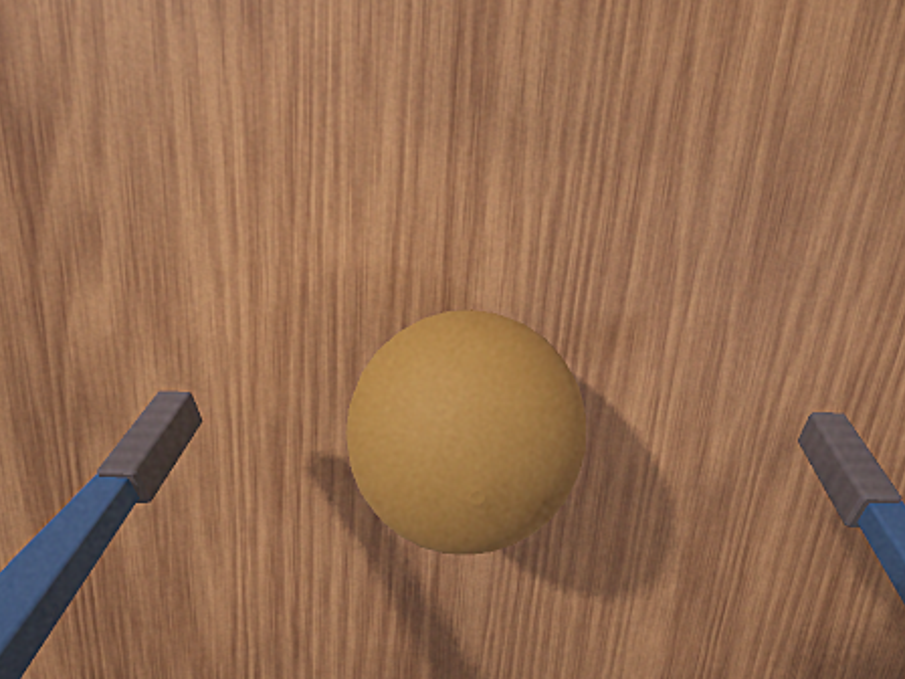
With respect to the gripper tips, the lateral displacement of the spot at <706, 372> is 0.05 m right.
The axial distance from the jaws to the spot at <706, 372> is 0.03 m.
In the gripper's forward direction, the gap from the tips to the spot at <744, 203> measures 0.04 m.
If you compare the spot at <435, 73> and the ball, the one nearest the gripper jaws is the ball.
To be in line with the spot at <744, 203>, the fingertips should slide 0.05 m right.
